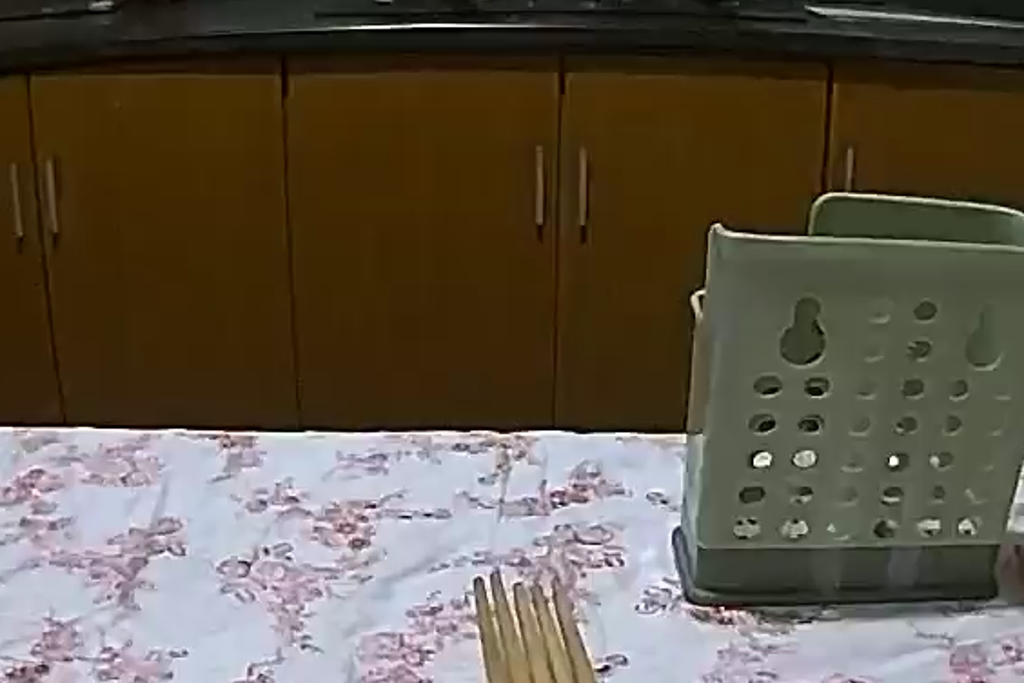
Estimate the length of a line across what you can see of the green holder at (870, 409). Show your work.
Actual size ≈ 15.7 cm
Edge pixels: (855, 602), (891, 196)
Size in the image = √((891 − 855)² + (602 − 196)²) = 408 px
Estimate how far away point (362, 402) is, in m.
1.662
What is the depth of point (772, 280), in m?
0.360
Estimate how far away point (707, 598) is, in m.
0.412
